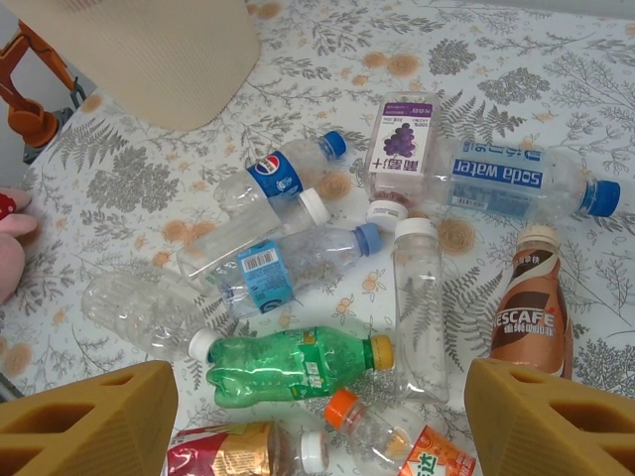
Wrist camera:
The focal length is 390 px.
> Keeping the green bottle located at <301, 364> where it is, which way must the brown-capped bottle located at <532, 336> be moved to reach it, right or left?
Left.
> If the camera-carrying gripper advances 7.8 centimeters, do the fingertips travel past the point even with the brown-capped bottle located at <532, 336>?
No.
> Would the fingertips go beyond being level with the green bottle located at <301, 364> if the gripper moved 40 centimeters the way it points?
Yes.
